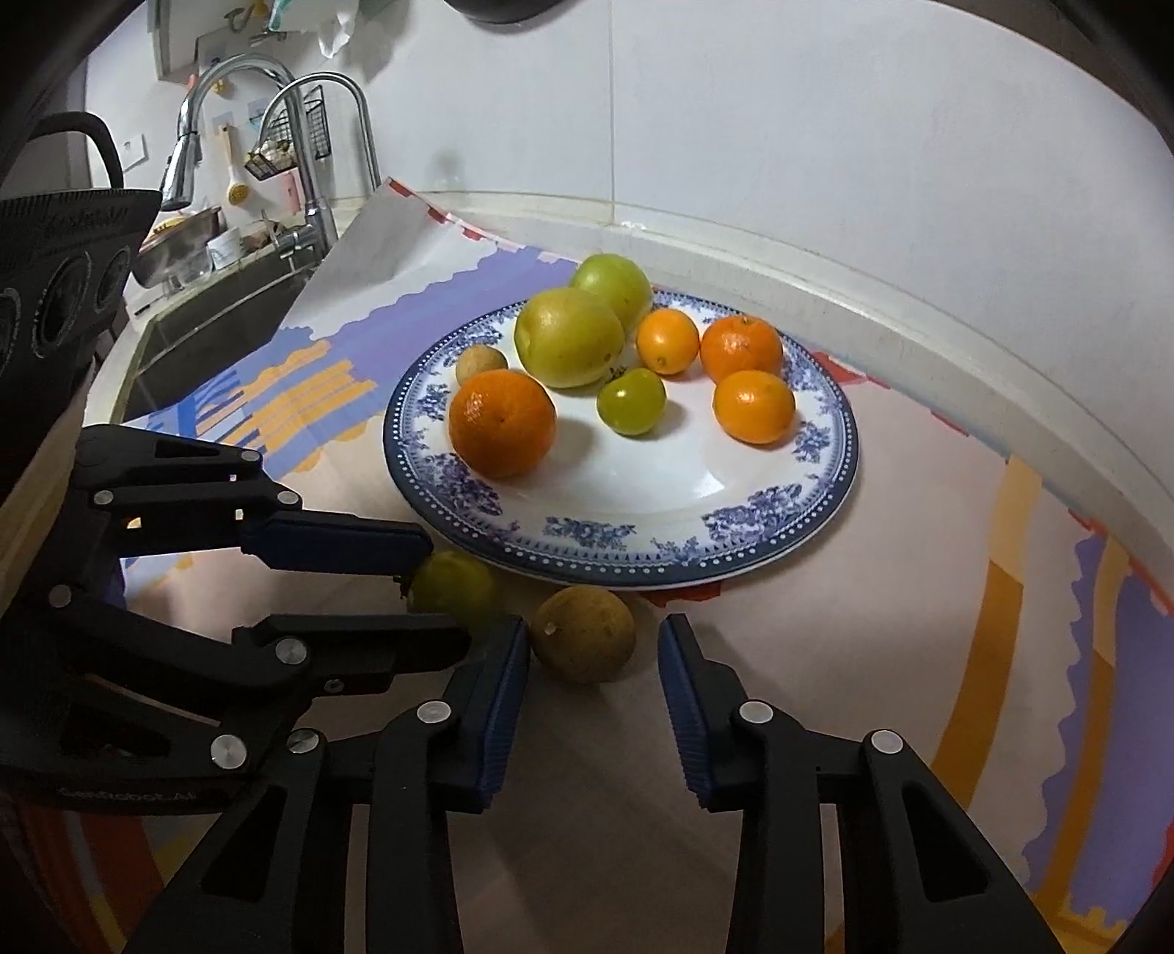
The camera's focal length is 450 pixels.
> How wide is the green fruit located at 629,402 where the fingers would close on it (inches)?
Close to 1.1in.
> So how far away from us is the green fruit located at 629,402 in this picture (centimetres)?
Roughly 17.8cm from the viewpoint.
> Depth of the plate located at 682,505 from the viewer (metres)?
0.162m from the camera.
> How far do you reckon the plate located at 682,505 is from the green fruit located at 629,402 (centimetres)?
I'd say 4.8cm.
